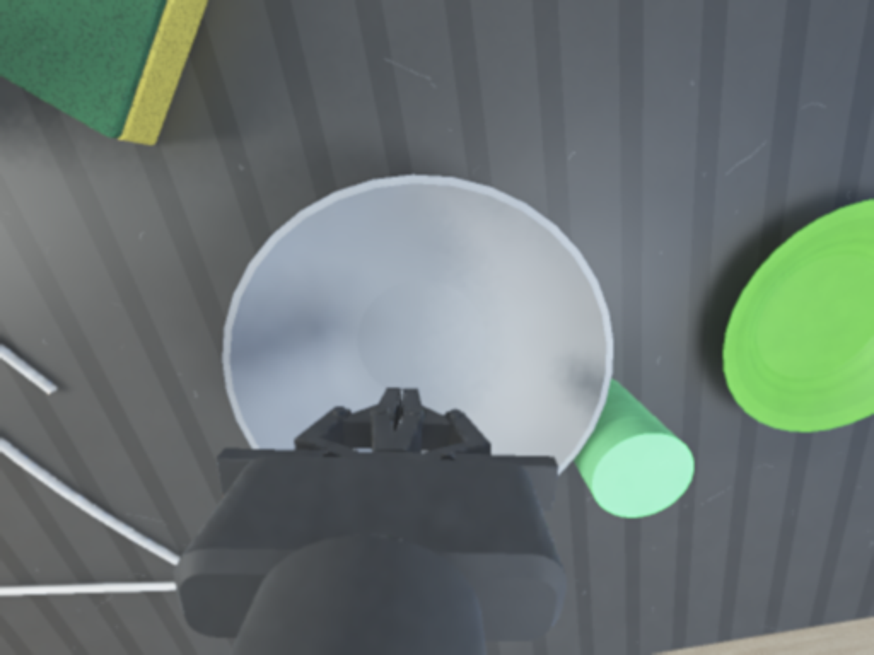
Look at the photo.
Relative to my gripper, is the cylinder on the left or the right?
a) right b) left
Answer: a
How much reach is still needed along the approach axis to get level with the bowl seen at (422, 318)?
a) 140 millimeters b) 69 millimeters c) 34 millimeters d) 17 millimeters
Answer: b
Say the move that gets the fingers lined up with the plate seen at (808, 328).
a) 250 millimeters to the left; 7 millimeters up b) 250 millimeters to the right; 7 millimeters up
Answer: b
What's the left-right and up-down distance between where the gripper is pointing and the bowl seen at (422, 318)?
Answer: 7 millimeters to the right; 17 millimeters up
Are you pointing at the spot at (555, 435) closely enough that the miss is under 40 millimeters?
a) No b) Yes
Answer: a
